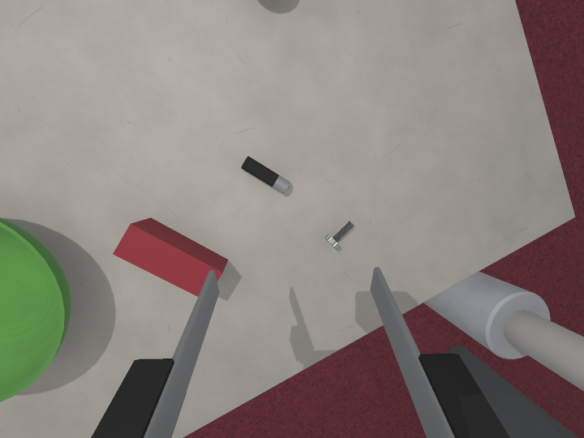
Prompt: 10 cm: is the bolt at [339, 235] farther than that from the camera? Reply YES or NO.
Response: YES

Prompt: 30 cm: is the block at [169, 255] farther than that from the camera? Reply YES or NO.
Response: NO

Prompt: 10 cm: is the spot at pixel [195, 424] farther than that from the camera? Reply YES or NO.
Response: YES

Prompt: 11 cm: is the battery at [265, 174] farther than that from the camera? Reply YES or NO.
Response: YES

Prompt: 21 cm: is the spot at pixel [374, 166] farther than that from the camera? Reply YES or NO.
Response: YES

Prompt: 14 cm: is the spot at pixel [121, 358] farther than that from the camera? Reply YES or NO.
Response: YES

